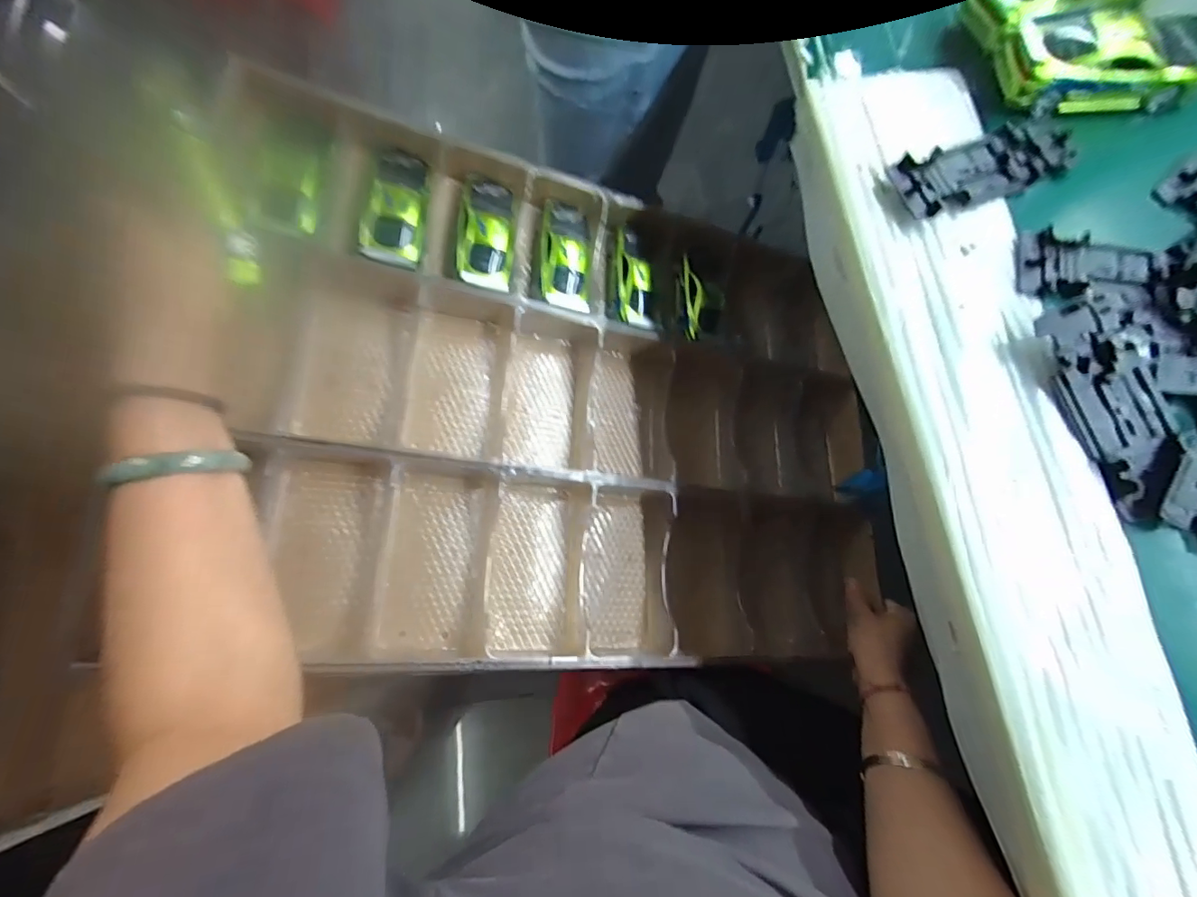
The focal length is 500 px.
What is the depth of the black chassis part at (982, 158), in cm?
34.7
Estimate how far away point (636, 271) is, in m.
0.518
